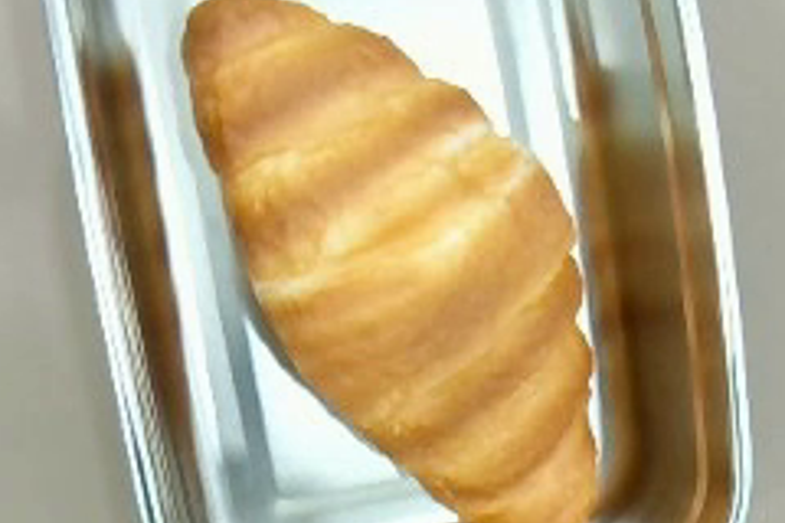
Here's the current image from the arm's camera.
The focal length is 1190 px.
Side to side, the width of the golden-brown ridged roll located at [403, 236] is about 69mm.
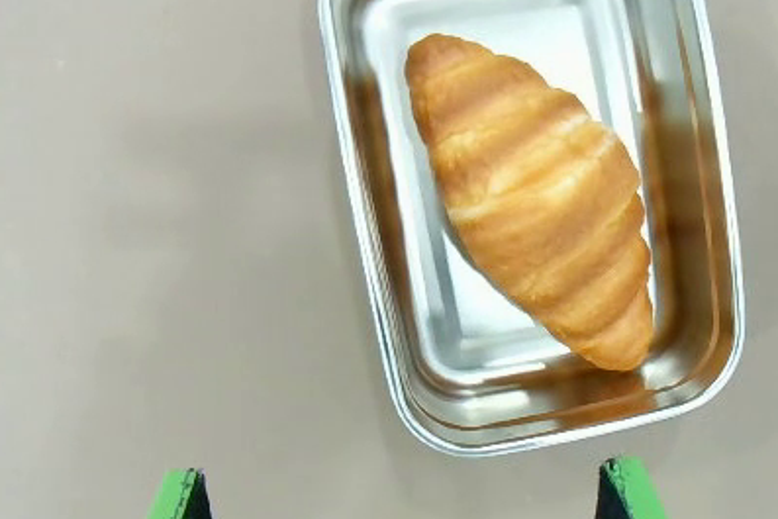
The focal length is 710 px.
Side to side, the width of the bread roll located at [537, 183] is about 69mm.
